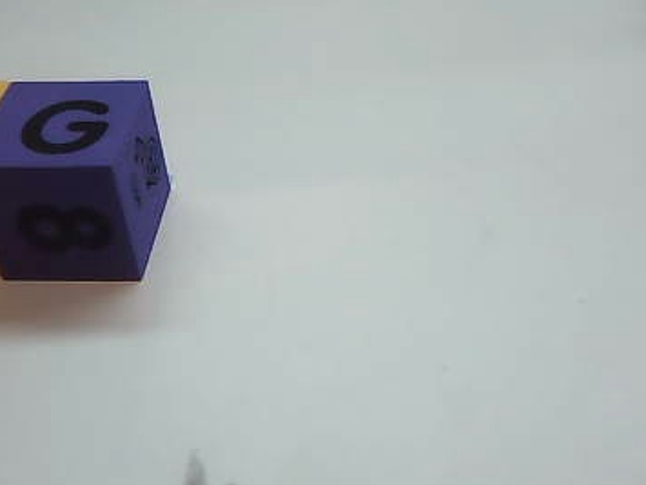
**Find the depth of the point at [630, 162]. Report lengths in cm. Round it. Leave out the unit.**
34

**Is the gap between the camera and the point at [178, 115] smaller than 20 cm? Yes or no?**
No.

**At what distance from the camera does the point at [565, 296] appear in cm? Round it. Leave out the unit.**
29

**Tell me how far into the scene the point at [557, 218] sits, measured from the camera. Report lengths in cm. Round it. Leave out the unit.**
32

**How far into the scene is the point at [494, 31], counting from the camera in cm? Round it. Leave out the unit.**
42

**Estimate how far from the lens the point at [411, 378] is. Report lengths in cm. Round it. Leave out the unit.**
26

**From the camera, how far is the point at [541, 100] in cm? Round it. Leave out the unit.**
37

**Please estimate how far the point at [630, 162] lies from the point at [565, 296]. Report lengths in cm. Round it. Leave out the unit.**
8

